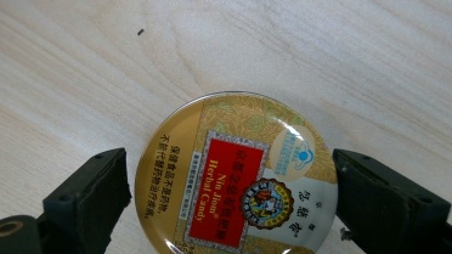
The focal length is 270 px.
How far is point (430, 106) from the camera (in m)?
0.105
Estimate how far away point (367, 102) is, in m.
0.106
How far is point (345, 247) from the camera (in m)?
0.114
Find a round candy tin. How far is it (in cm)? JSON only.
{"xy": [237, 195], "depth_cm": 9.0}
